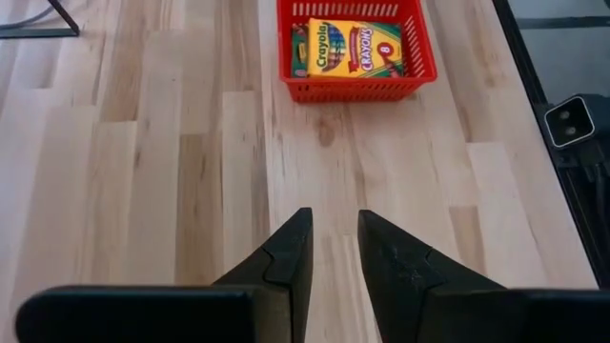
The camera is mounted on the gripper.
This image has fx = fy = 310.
Question: I need the actual distance from the crayon box near (355, 48) to the spot at (344, 232), not the on-screen one.
Answer: The crayon box near (355, 48) and the spot at (344, 232) are 0.188 m apart.

Question: Tell me the distance from the viewpoint to the crayon box near (355, 48).
Answer: Seen from the camera, the crayon box near (355, 48) lies at a depth of 0.319 m.

Question: Say which is nearer to the lens: the spot at (580, 36) or the spot at (225, 158).
Answer: Comparing the spot at (580, 36) with the spot at (225, 158), the nearer to the camera is the spot at (225, 158).

Question: Find the depth of the spot at (344, 232).
Answer: The spot at (344, 232) has a depth from the camera of 0.300 m.

Question: Give an estimate of the distance between the spot at (396, 55) and the spot at (412, 211).
Answer: As the crow flies, the spot at (396, 55) to the spot at (412, 211) is 0.162 m.

Question: Estimate how far from the lens the spot at (59, 171) is.
Answer: Measured from the camera, the spot at (59, 171) is 0.298 m away.

Question: How much distance lies between the spot at (357, 118) and the spot at (225, 158), point to point?
Answer: A string stretched from the spot at (357, 118) to the spot at (225, 158) would measure 0.149 m.

Question: From the camera, how far is the spot at (412, 211)?
Answer: The spot at (412, 211) appears at a camera distance of 0.312 m.

